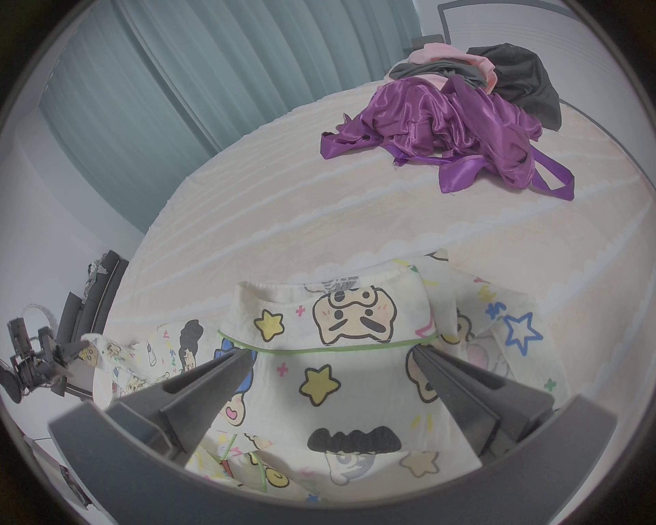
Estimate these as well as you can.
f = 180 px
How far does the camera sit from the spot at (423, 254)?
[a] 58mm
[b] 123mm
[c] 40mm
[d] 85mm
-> [b]
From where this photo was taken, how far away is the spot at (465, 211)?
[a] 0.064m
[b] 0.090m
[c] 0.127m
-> [c]
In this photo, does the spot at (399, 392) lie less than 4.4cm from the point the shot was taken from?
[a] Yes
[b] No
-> [b]
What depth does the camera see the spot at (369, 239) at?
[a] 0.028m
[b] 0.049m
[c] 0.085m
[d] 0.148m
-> [d]
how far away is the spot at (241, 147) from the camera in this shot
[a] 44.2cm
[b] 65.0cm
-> [b]
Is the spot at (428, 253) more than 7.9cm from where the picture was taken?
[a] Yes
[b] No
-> [a]
